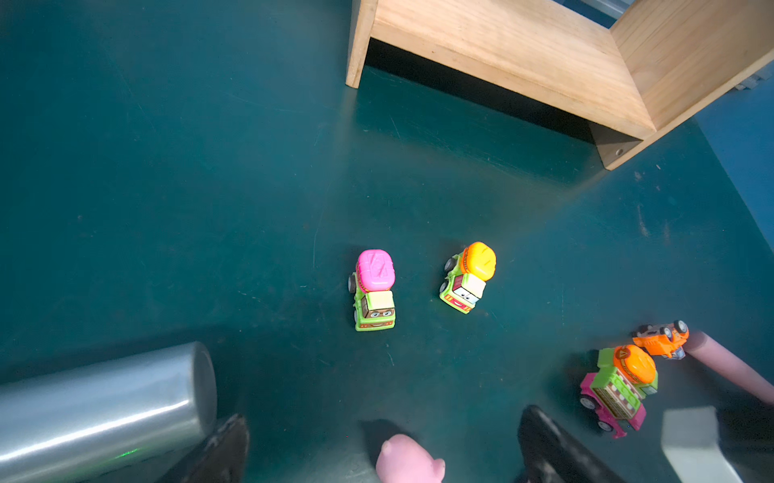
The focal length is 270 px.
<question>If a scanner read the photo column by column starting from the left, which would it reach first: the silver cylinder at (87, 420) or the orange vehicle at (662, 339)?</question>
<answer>the silver cylinder</answer>
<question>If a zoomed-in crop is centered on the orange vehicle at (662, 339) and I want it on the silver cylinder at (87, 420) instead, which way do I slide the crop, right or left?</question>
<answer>left</answer>
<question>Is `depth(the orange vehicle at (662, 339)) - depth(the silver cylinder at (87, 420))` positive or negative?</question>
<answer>positive</answer>
